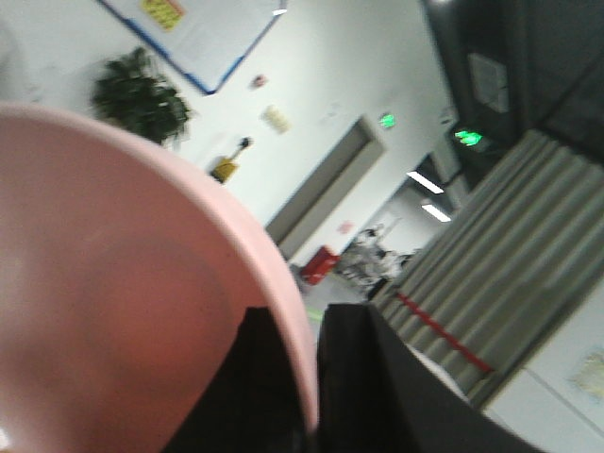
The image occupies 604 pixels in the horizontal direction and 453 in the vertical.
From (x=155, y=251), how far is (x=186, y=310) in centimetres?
2.2

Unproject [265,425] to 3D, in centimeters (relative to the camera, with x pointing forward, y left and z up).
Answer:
(7.7, 0.6, -3.4)

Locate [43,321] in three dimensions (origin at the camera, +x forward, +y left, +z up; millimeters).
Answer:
(149, 81, -34)

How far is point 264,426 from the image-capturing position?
0.08 metres

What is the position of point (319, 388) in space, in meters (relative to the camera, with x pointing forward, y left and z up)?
(0.092, -0.004, -0.034)

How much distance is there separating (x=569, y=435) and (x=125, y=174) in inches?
119.85

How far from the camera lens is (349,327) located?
109 mm

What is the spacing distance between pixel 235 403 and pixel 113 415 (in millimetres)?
93

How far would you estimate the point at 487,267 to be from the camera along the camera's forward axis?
3748mm

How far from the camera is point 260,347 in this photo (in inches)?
3.84

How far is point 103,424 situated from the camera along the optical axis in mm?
151

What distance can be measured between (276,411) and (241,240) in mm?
31

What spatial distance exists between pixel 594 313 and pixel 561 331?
0.665 ft

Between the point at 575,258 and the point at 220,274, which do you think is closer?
the point at 220,274

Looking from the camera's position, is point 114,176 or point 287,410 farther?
point 114,176

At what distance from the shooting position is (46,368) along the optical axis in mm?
149

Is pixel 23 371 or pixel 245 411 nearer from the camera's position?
pixel 245 411

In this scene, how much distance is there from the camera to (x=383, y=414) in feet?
0.28

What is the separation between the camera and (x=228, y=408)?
0.08m

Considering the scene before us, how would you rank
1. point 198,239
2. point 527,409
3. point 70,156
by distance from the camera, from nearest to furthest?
point 70,156
point 198,239
point 527,409

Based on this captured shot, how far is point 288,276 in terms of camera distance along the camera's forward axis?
0.11 m

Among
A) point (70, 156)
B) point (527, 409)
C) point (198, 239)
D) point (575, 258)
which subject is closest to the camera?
point (70, 156)

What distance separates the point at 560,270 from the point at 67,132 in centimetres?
394.5
